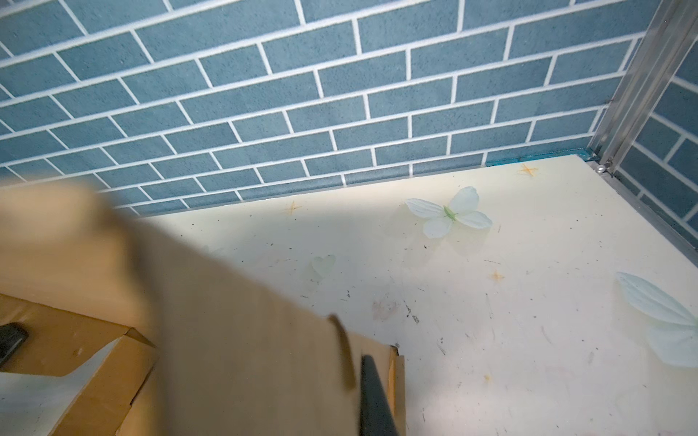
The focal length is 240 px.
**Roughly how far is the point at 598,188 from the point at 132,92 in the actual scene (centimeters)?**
roughly 67.5 cm

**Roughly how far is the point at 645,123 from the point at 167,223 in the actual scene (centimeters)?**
roughly 78.3 cm

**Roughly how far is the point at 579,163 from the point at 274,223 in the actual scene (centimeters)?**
roughly 47.8 cm

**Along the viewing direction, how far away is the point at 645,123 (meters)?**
It's roughly 0.345 m from the lens.

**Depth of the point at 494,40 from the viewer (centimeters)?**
Maybe 31.2 cm.

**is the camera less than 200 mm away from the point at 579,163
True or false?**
false

